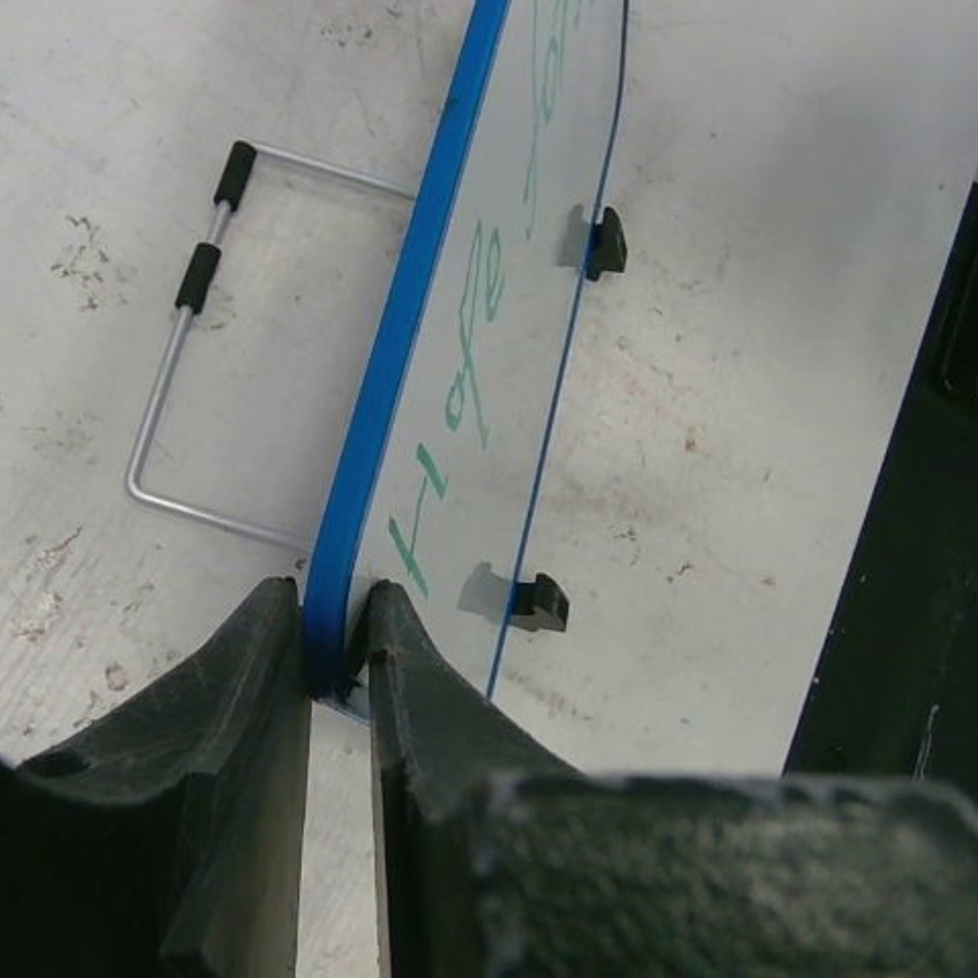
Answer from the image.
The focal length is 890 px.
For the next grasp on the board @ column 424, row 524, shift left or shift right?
Right.
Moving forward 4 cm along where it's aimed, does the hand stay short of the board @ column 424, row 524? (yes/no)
No.
